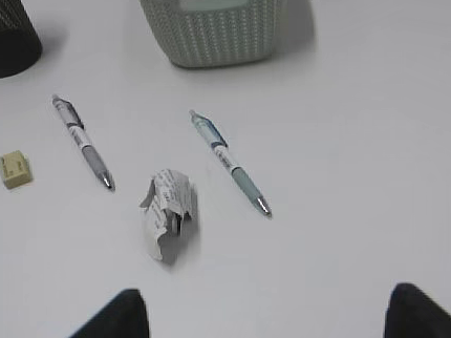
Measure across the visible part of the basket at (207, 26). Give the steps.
Physical size ≈ 12.7 cm
Edges: (150, 26), (281, 26)
Apparent size = 281 - 150 = 131 px
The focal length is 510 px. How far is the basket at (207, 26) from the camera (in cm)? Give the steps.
Distance from the camera = focal length * physical size / apparent size = 510 * 12.7 / 131 = 49.4 cm
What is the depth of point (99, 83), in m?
0.531
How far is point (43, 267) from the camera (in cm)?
40.3
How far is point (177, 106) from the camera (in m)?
0.504
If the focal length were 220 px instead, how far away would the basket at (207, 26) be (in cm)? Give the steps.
Distance from the camera = focal length * physical size / apparent size = 220 * 12.7 / 131 = 21.3 cm
